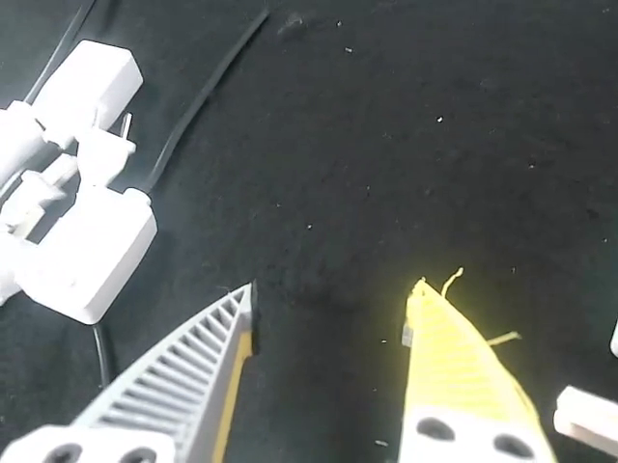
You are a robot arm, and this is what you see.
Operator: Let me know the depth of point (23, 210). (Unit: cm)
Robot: around 18 centimeters
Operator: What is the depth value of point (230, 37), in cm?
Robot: around 24 centimeters
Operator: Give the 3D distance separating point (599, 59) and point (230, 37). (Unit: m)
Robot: around 0.19 meters
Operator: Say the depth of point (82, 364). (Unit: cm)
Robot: around 17 centimeters
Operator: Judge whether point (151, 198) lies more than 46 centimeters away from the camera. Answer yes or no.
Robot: no
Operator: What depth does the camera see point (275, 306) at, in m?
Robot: around 0.17 meters
